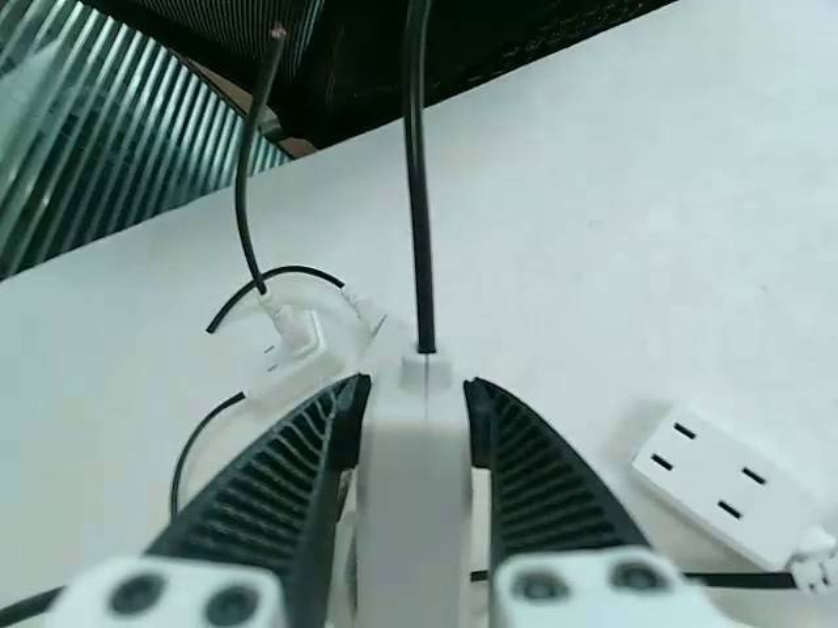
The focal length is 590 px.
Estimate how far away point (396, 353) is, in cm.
24.4
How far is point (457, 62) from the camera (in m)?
0.47
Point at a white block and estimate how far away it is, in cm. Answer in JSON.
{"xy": [410, 484], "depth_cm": 11.5}
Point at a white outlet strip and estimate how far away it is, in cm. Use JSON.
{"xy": [728, 482], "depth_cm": 17.9}
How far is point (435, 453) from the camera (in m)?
0.12
